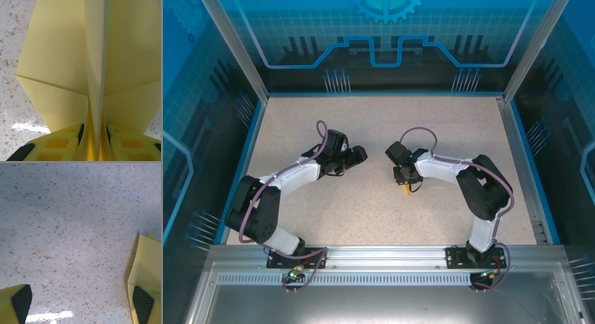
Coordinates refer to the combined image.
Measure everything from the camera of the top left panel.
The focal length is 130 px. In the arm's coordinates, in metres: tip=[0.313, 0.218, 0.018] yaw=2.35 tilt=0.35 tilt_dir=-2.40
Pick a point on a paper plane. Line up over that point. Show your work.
Paper plane: pixel (61, 60)
Where the gripper would land: (93, 130)
Gap right in the picture ≈ -0.022 m
Gap up in the picture ≈ 0.050 m
Picture right, in the arm's axes = (cos(yaw), sin(yaw)) = (cos(2.35), sin(2.35)) = (-0.703, 0.711)
Picture up, in the arm's axes = (-sin(yaw), cos(yaw)) = (-0.711, -0.703)
Move = gap right × picture right + gap up × picture up = -0.022 × (-0.703, 0.711) + 0.050 × (-0.711, -0.703) = (-0.020, -0.051) m
Goal = tip + move = (0.313, 0.218) + (-0.020, -0.051) = (0.293, 0.167) m
Distance to move = √((-0.020)² + (-0.051)²) = 0.055 m
Lined up before moving (within 0.02 m)? 0.055 ≥ 0.02, so no
